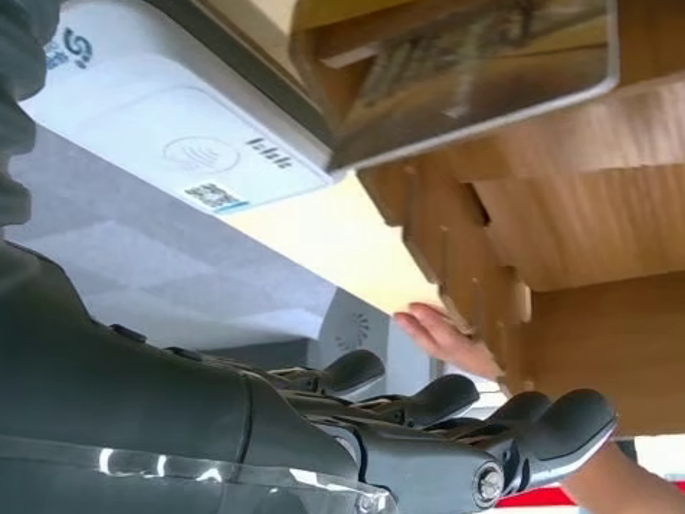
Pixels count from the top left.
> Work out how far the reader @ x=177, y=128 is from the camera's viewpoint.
25.5 centimeters from the camera.
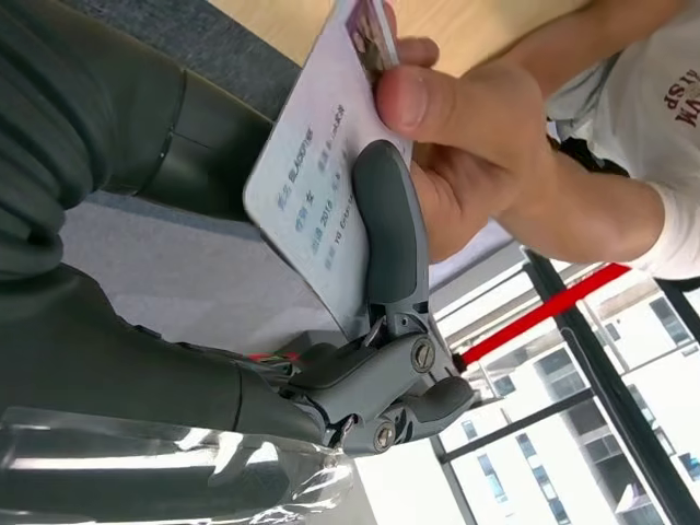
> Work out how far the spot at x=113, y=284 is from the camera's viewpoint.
200.1 centimeters from the camera.
